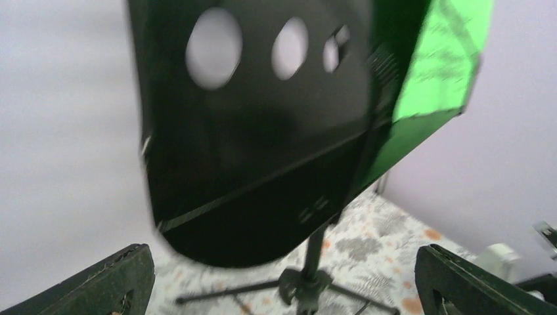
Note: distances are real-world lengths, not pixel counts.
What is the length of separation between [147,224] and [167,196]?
59.2 cm

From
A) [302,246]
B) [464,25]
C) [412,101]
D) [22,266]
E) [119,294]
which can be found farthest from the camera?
[302,246]

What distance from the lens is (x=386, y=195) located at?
3.394 feet

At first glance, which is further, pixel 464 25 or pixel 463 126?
pixel 463 126

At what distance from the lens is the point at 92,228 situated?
56.1 centimetres

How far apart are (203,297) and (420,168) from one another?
2.414 ft

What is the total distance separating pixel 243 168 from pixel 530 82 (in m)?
0.81

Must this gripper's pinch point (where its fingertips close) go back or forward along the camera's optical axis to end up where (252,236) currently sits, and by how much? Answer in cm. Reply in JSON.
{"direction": "forward", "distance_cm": 1.9}

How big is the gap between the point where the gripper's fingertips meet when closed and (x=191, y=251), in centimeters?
3.4

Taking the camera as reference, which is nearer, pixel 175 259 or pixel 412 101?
pixel 412 101

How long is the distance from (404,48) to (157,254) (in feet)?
2.19

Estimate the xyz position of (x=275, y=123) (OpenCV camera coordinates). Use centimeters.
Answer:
(-0.2, -1.6, 13.9)

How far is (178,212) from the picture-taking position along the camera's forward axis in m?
0.11

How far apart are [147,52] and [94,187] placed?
551 mm

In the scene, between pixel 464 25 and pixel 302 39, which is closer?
pixel 302 39

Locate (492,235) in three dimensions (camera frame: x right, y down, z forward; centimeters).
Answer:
(57.5, 21.2, 75.8)

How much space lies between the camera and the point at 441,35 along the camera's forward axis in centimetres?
28.3

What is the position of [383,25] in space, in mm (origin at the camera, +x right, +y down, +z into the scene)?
(72, -92, 197)

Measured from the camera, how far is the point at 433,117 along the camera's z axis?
28.5 cm

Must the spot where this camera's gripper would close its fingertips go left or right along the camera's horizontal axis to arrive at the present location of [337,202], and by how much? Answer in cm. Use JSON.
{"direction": "right", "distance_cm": 2.6}

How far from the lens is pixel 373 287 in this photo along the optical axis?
636 mm

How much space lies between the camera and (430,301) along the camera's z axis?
84 mm

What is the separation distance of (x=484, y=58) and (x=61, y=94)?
922 millimetres

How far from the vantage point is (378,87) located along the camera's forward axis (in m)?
0.21

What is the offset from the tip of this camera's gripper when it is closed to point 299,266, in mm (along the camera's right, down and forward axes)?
(45, 227, 582)

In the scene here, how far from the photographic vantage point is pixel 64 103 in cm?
46.1

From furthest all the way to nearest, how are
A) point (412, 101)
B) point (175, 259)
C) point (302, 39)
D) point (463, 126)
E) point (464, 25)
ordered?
point (463, 126) > point (175, 259) > point (464, 25) > point (412, 101) > point (302, 39)
